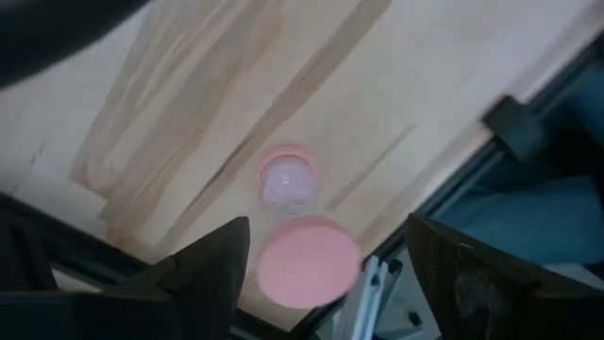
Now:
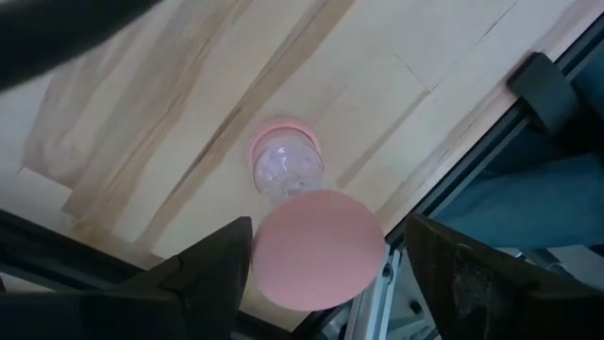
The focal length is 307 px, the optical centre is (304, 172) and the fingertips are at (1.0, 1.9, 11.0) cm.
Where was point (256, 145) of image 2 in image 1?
[263, 169]
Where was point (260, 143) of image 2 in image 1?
[268, 167]
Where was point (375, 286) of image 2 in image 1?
[362, 297]
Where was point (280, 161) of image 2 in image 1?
[282, 187]
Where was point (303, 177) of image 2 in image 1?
[298, 202]
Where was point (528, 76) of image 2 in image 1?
[501, 115]
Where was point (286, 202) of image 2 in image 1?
[284, 222]
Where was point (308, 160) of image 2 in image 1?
[305, 186]
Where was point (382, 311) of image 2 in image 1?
[368, 318]
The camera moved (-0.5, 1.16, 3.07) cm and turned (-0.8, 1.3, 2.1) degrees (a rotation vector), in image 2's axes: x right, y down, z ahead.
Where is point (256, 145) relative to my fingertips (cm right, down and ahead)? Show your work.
In image 1: (263, 169)
Lens distortion: small
With the camera's turn undone = (263, 169) rotated by (0.8, -1.3, -2.1) degrees = (256, 166)
Shift in y = 166 - 145 = 21 px
Pixels from centre = 166 - 172 = -6 px
Depth = (focal length * move down - pixels from centre * move ahead) / shift = (307 * 1.16 - (-6) * 3.07) / 21 = (356.12 - (-18.42)) / 21 = 374.54 / 21 = 17.8 cm
Right of the camera = (x - centre x) * depth / focal length = (256 - 304) * 17.8 / 307 = -2.8 cm
Down from the camera = (y - centre y) * depth / focal length = (145 - 172) * 17.8 / 307 = -1.6 cm
From the fingertips = (right, down, depth) - fingertips = (-2.8, -1.6, 17.8) - (1.0, 1.9, 11.0) = (-3.8, -3.5, 6.8) cm
Between the fingers? no
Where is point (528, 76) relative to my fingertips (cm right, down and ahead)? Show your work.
In image 1: (501, 115)
Lens distortion: small
With the camera's turn undone = (501, 115) rotated by (0.8, -1.3, -2.1) degrees = (490, 104)
Shift in x = 490 - 528 = -38 px
Pixels from centre = 490 - 304 = 186 px
Depth = (focal length * move right - pixels from centre * move ahead) / shift = (307 * (-0.5) - 186 * 3.07) / (-38) = (-153.5 - 571.02) / (-38) = -724.52 / (-38) = 19.1 cm
Right of the camera ≈ 14.2 cm
Down from the camera ≈ -6.1 cm
From the fingertips = (right, down, depth) - fingertips = (14.2, -6.1, 19.1) - (1.0, 1.9, 11.0) = (13.2, -8.0, 8.1) cm
Between the fingers? no
